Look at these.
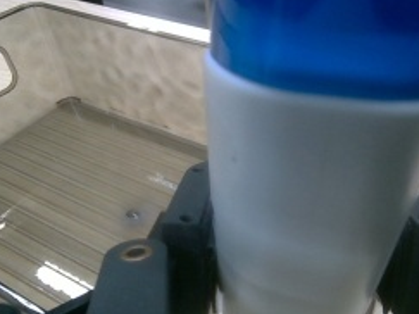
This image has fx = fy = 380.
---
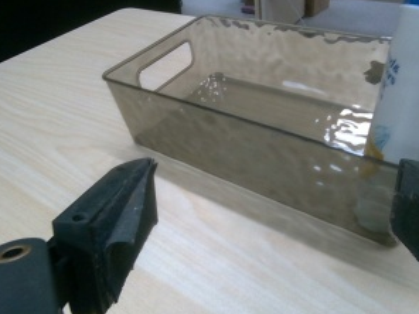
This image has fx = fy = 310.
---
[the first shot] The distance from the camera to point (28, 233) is 22 centimetres.
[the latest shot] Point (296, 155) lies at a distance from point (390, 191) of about 6 centimetres.
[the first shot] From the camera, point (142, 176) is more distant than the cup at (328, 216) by 19 centimetres.
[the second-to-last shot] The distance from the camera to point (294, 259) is 6 centimetres.
